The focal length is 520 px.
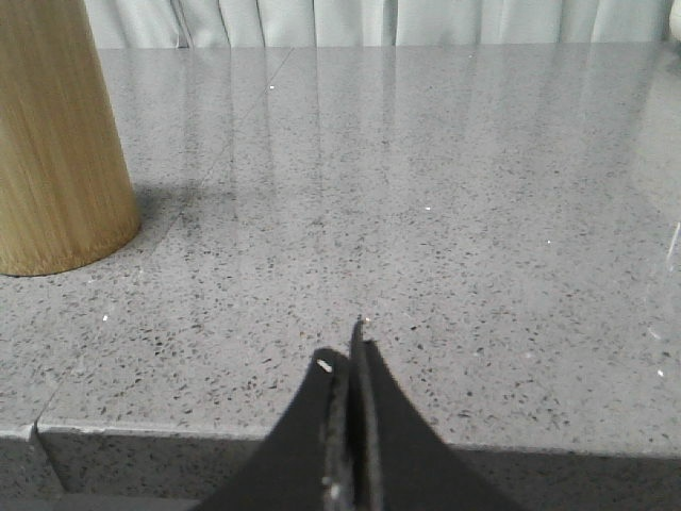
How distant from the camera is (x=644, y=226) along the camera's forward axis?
11.31 inches

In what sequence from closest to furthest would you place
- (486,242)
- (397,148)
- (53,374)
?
(53,374), (486,242), (397,148)

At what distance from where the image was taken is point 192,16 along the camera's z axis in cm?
71.0

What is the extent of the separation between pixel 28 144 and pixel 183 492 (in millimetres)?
159

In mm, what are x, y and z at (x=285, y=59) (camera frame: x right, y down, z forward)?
(-65, -231, 661)

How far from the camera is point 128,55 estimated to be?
698 mm

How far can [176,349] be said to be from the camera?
214 millimetres

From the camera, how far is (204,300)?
24.1 centimetres

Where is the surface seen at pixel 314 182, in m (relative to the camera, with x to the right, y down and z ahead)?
(-0.015, -0.041, 0.349)

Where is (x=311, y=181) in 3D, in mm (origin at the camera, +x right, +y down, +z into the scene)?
(-17, -41, 350)

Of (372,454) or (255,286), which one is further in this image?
(255,286)

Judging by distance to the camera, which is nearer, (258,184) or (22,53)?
(22,53)

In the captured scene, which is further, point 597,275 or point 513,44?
point 513,44

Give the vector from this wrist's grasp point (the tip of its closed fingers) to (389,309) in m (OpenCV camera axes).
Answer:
(0.020, -0.003, 0.116)

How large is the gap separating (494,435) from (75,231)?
0.687ft

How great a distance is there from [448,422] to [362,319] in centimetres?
6.0

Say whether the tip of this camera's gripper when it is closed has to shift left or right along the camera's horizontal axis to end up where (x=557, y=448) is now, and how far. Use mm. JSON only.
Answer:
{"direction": "right", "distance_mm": 68}

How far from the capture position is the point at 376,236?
11.28 inches

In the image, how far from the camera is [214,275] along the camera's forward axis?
25.9 centimetres

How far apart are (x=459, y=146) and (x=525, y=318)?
0.661ft

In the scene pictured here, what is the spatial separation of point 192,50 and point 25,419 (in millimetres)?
632

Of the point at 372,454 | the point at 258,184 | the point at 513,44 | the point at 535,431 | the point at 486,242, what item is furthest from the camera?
the point at 513,44

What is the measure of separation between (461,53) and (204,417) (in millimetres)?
595

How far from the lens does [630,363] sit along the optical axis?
0.660 feet

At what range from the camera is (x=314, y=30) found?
0.710m

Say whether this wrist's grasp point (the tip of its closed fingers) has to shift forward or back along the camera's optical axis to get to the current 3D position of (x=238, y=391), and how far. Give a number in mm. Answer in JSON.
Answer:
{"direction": "forward", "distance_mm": 78}

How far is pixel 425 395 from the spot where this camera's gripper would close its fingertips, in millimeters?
82
